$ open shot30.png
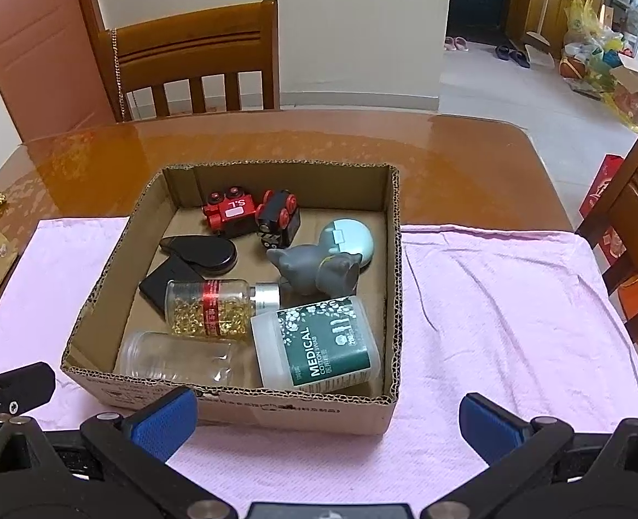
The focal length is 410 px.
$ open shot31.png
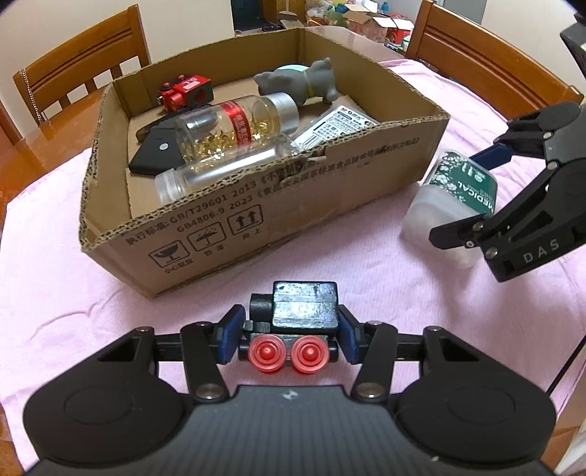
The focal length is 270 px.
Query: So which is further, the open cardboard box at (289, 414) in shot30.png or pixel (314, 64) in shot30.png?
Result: Pixel (314, 64) in shot30.png
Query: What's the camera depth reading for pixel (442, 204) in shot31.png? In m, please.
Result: 0.161 m
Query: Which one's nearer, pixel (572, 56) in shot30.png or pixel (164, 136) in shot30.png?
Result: Pixel (164, 136) in shot30.png
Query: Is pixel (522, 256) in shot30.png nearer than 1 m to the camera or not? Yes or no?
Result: Yes
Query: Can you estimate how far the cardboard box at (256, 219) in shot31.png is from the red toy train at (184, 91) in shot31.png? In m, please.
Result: 0.192 m
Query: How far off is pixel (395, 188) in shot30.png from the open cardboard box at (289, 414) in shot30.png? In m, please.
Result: 0.222 m
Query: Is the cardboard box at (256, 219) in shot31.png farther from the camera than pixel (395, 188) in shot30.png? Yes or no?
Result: No
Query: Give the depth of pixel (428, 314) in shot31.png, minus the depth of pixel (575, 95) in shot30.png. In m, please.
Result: -2.221 m
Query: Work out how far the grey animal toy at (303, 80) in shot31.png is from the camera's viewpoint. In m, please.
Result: 0.216 m
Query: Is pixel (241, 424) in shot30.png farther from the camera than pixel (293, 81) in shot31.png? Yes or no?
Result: Yes
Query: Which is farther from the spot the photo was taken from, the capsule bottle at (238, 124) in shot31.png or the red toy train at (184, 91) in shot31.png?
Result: The red toy train
